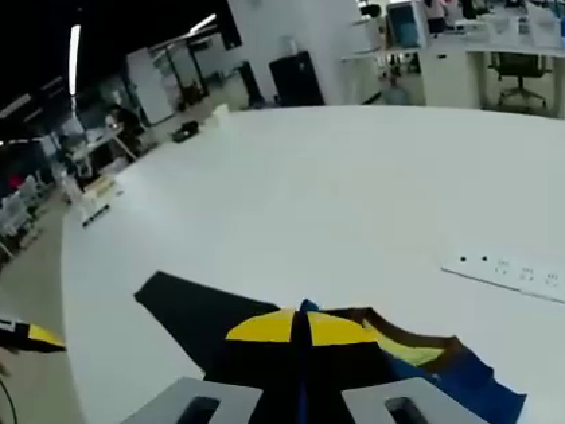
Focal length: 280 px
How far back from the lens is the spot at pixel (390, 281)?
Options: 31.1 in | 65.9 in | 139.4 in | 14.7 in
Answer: 14.7 in
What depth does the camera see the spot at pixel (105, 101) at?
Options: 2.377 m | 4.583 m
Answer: 4.583 m
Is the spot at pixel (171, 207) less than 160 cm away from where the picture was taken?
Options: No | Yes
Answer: Yes
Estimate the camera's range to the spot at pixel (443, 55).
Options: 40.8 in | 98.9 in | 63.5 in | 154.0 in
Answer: 63.5 in
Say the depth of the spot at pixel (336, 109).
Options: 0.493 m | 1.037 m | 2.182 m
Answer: 1.037 m
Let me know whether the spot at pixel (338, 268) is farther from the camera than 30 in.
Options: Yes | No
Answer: No
